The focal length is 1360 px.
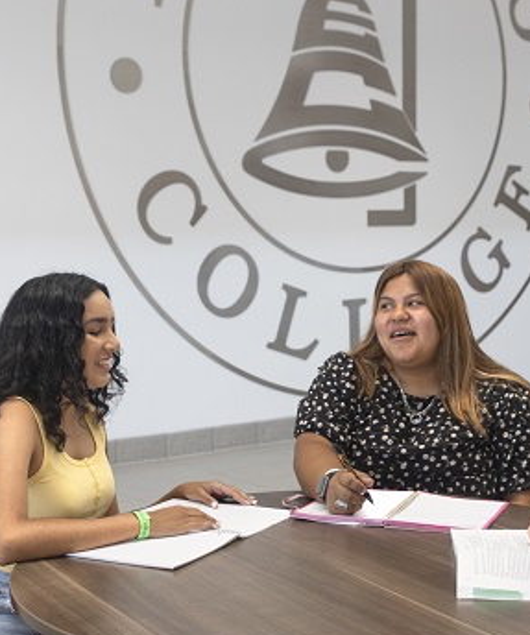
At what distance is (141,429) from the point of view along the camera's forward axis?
6625 millimetres

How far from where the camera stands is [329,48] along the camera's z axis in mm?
7103

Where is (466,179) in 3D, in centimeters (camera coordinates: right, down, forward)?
(114, -78, 770)

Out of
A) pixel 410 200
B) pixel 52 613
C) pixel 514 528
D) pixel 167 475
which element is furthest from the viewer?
pixel 410 200

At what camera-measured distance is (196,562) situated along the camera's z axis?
7.31 ft

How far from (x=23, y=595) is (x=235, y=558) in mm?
368

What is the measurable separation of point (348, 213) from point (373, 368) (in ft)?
14.3

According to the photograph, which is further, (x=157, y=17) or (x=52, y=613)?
(x=157, y=17)

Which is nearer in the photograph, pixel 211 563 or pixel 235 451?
pixel 211 563

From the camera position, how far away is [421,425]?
2857mm

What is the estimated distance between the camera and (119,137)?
647cm

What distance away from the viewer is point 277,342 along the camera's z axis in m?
7.07

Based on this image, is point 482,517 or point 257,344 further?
point 257,344

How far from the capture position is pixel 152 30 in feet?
21.4

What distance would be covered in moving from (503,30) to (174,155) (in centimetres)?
236

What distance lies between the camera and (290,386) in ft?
23.4

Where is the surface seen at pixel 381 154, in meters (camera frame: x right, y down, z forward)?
(0.63, -0.88, 7.34)

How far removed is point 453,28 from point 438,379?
16.7 feet

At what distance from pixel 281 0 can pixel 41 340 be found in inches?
188

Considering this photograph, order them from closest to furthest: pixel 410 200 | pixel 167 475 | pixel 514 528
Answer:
1. pixel 514 528
2. pixel 167 475
3. pixel 410 200

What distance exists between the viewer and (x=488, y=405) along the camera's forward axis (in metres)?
2.86

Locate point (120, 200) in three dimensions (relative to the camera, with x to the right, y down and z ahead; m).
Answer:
(-0.67, -0.55, 6.49)

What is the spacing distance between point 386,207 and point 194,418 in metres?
1.60
